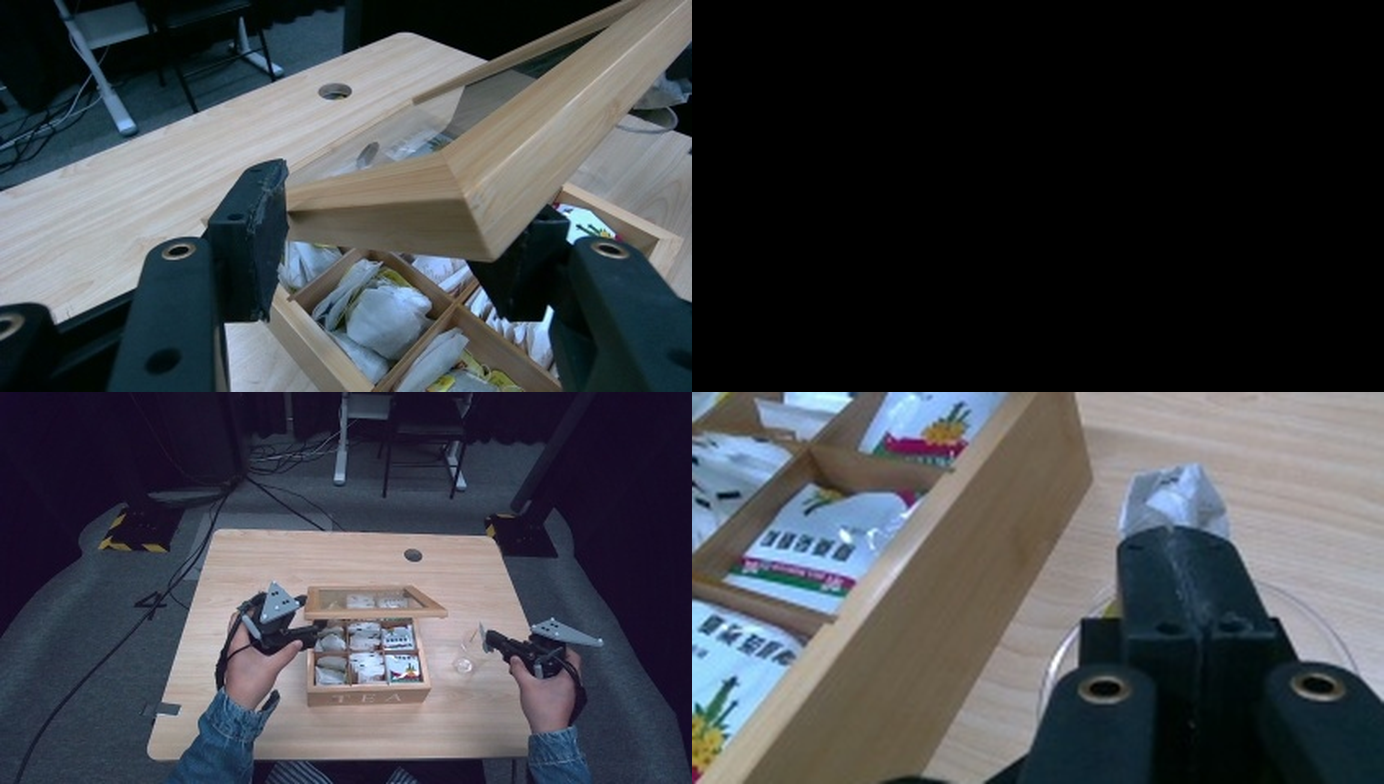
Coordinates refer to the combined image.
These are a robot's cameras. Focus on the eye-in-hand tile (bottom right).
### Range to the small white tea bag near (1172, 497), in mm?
166mm

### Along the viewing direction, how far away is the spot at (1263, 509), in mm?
291mm

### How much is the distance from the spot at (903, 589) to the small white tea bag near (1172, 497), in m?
0.096m

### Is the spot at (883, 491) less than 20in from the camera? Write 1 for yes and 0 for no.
1

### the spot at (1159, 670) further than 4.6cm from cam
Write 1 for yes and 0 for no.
1

